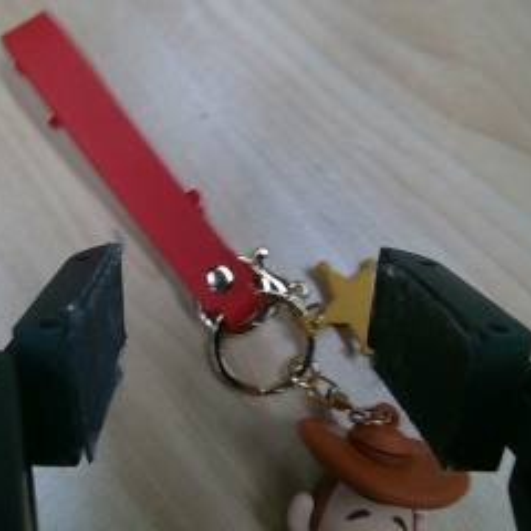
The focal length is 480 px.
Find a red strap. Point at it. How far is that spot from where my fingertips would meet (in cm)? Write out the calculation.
Where the fingertips would meet: pixel (245, 293), depth ~ 11.2 cm
Red strap: pixel (54, 65), depth ~ 14.1 cm
Ahead = object depth - fingertip depth = 14.1 - 11.2 = 2.9 cm
Right of the fingertips ~ -5.4 cm
Down from the fingertips ~ -6.5 cm
Total distance = sqrt(ahead**2 + right**2 + down**2) = sqrt(2.9**2 + (-5.4)**2 + (-6.5)**2) = 8.9 cm
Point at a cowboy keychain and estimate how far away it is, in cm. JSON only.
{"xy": [386, 481], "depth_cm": 11.2}
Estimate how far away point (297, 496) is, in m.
0.123
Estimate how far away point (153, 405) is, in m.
0.135
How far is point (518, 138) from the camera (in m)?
0.162
